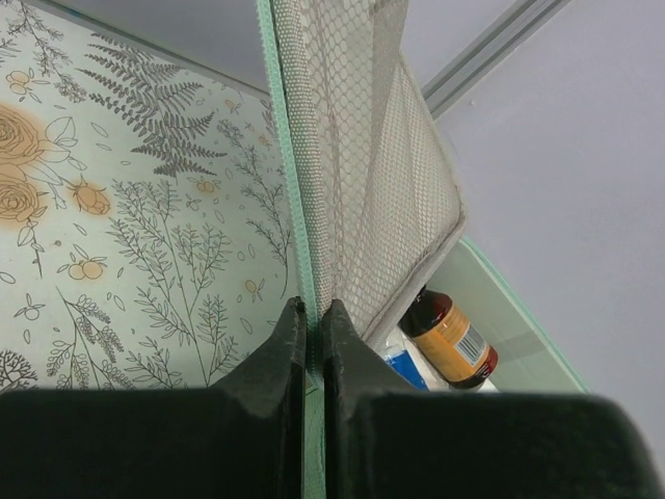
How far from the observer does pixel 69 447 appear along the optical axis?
0.100 feet

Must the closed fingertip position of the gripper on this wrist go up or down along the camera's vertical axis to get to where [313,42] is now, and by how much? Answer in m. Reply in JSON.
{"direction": "up", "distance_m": 0.077}

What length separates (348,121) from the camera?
0.15m

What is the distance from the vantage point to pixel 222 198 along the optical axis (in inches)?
12.46

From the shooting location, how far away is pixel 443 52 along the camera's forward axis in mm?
557

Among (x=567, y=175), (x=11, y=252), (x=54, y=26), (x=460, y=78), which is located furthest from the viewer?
(x=460, y=78)

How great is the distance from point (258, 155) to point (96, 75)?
0.422 ft

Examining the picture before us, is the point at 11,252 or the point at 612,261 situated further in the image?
the point at 612,261

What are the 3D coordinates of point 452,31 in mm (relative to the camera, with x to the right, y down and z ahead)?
(141, -256, 533)

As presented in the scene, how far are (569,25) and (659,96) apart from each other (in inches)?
5.23

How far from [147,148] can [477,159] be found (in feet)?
1.36

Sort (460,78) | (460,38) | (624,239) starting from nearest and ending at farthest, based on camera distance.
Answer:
(624,239) < (460,38) < (460,78)

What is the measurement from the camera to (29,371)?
0.18 meters

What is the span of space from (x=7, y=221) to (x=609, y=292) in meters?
0.50

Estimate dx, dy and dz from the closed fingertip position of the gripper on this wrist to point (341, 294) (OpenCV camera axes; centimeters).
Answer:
(0.9, -0.4, 1.1)

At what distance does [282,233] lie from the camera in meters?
0.34

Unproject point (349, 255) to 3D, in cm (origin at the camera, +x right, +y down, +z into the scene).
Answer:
(0.6, 0.2, 16.8)

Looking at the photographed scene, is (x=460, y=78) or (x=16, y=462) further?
(x=460, y=78)

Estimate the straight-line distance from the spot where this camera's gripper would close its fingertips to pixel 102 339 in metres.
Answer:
0.12

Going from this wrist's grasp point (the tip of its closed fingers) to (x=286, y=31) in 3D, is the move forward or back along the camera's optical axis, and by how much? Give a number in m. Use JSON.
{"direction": "back", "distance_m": 0.035}

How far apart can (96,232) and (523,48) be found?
1.720 ft

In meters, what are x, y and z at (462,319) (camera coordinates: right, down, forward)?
(0.100, 0.054, 0.349)

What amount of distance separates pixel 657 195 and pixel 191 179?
0.42 metres

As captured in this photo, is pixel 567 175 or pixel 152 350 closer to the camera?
pixel 152 350

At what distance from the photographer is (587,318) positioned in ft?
1.52

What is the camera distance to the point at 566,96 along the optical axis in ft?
1.65

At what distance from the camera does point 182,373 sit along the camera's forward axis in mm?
229
